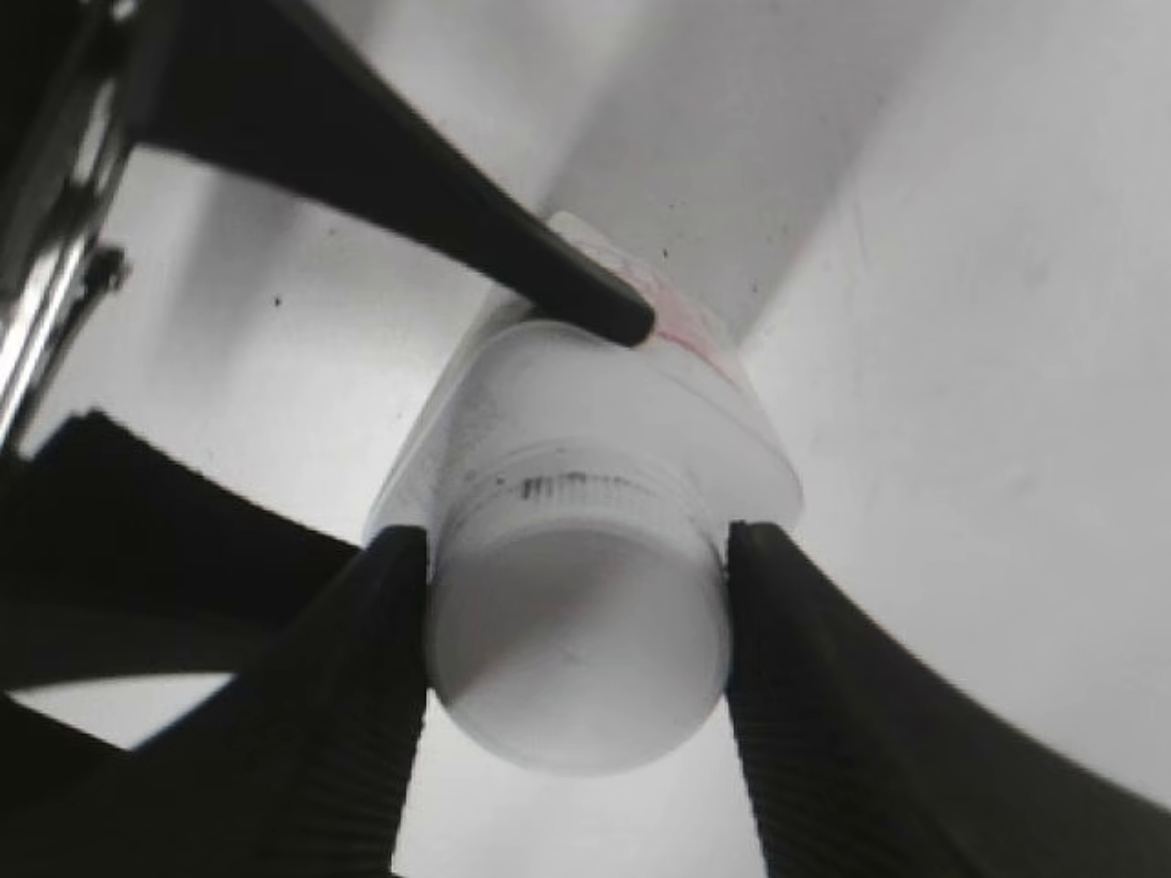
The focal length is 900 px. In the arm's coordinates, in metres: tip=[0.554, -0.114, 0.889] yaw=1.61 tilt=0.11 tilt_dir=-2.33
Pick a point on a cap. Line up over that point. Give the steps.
Cap: pixel (577, 641)
Spot straight below the gripper: (580, 593)
Gap right in the image ≈ 0.000 m
Gap up in the image ≈ 0.002 m
Image right, in the arm's axes = (cos(yaw), sin(yaw)) = (cos(1.61), sin(1.61)) = (-0.039, 0.999)
Image up, in the arm's axes = (-sin(yaw), cos(yaw)) = (-0.999, -0.039)
Move = gap right * image right + gap up * image up = 0.000 * (-0.039, 0.999) + 0.002 * (-0.999, -0.039) = (-0.002, 0.000) m
Goal = tip + move = (0.554, -0.114) + (-0.002, 0.000) = (0.552, -0.114) m
Distance to move = sqrt((-0.002)^2 + 0.000^2) = 0.002 m
Lined up before the move (within 0.02 m)? 0.002 < 0.02, so yes
